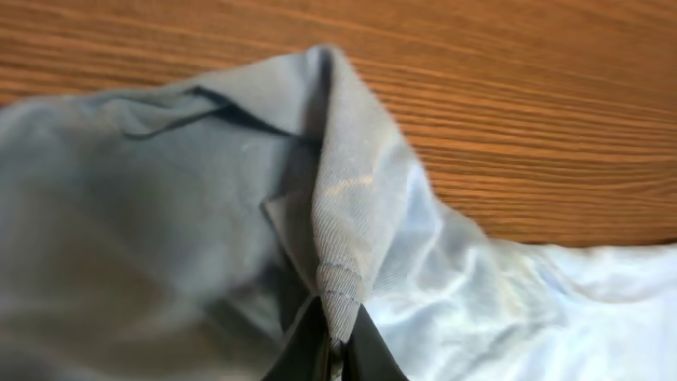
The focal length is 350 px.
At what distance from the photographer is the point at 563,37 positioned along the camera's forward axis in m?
0.184

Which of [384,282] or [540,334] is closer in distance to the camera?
[384,282]

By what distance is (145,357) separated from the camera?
0.114 metres

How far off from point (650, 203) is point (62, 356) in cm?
29.2

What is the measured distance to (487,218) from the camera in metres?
0.160

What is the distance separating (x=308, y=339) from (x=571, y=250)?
0.164 m

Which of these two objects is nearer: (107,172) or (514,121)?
(107,172)

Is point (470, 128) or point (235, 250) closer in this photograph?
point (235, 250)

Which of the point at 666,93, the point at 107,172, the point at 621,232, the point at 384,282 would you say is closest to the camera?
the point at 107,172

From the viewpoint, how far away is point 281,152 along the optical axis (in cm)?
12.8

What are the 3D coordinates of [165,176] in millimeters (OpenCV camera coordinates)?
(-57, -5, 115)

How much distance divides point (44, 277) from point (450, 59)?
17.0 cm

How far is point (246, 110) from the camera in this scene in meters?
0.121

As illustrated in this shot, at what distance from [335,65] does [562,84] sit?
0.130 m

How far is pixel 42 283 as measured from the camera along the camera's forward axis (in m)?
0.104

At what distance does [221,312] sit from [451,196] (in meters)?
0.103

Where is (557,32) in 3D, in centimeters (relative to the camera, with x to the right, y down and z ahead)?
(11.6, -8.3, 18.3)

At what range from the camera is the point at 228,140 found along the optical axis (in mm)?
122

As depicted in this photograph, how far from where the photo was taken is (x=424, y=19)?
0.152 m

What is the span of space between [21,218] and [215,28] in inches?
3.29

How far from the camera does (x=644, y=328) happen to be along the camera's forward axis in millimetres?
200

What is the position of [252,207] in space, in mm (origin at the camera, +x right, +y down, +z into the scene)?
(-31, 6, 125)

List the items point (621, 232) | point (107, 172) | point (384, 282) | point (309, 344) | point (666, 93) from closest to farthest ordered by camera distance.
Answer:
point (309, 344) < point (107, 172) < point (384, 282) < point (621, 232) < point (666, 93)
